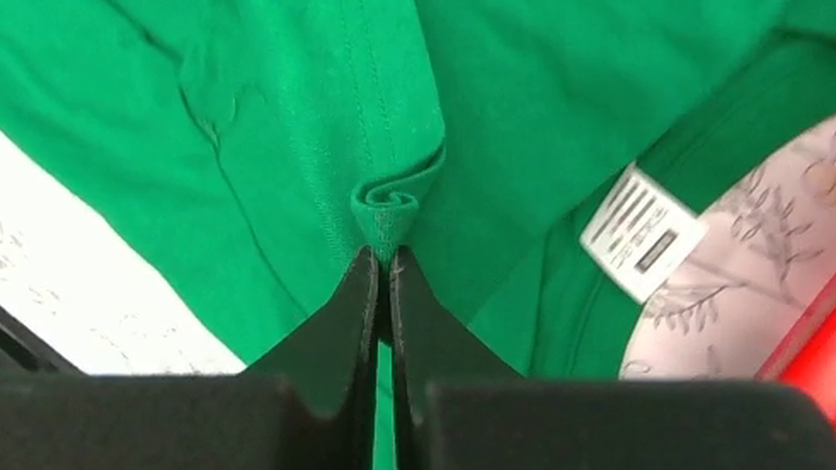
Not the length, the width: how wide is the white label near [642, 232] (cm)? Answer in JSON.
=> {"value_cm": 3.1}
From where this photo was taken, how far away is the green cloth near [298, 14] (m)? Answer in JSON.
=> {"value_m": 0.219}
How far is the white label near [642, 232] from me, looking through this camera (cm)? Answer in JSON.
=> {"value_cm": 21.7}
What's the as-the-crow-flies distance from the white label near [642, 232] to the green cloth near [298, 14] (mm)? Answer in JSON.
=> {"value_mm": 133}
